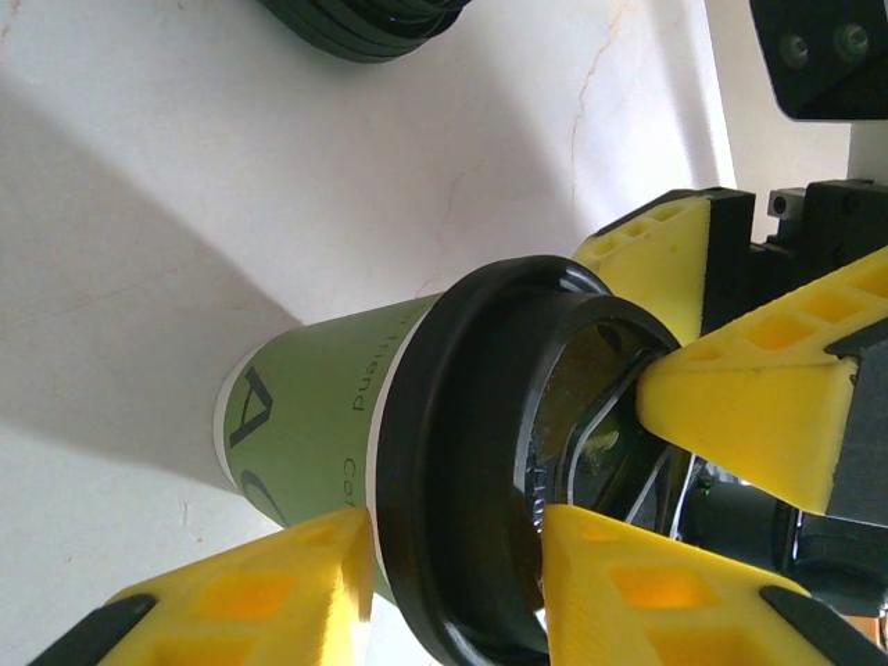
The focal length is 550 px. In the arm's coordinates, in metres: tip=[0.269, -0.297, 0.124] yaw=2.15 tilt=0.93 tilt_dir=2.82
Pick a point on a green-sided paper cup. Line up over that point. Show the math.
Green-sided paper cup: pixel (321, 403)
Where the gripper would land: (453, 535)
Offset right in the picture ~ -0.001 m
Offset up in the picture ~ 0.021 m
Picture right, in the arm's axes = (cos(yaw), sin(yaw)) = (cos(2.15), sin(2.15)) = (-0.547, 0.837)
Picture up, in the arm's axes = (-sin(yaw), cos(yaw)) = (-0.837, -0.547)
Move = offset right * picture right + offset up * picture up = -0.001 * (-0.547, 0.837) + 0.021 * (-0.837, -0.547) = (-0.017, -0.012) m
New position = tip + move = (0.269, -0.297) + (-0.017, -0.012) = (0.252, -0.309) m
Distance to move = sqrt((-0.017)**2 + (-0.012)**2) = 0.021 m
Lined up before the move (within 0.02 m)? 0.021 >= 0.02, so no
